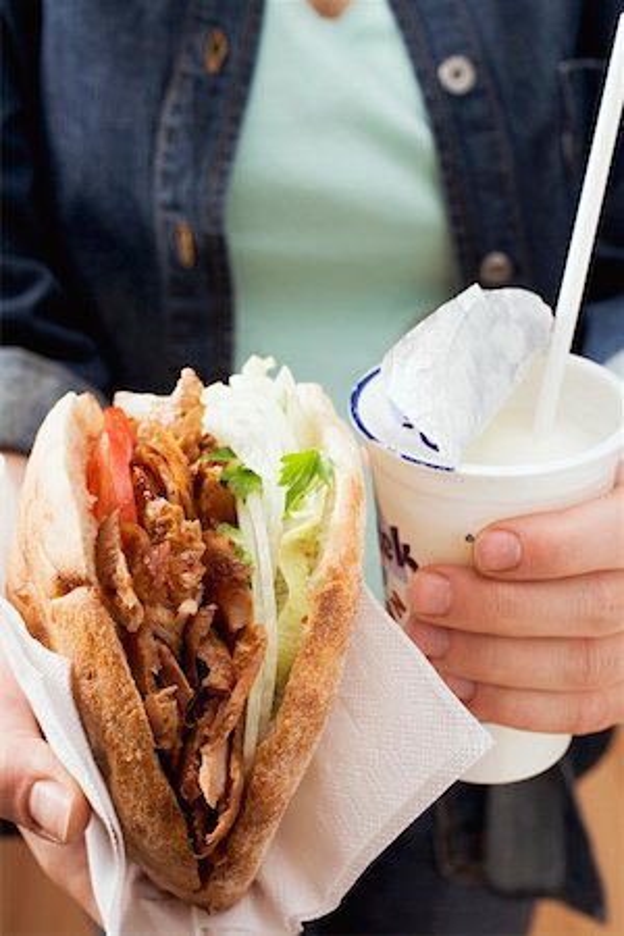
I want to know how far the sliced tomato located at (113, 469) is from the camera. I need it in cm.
66.4 cm
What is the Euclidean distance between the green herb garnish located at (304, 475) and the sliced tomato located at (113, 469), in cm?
6.6 cm
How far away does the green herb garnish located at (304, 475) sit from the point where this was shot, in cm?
66.1 cm
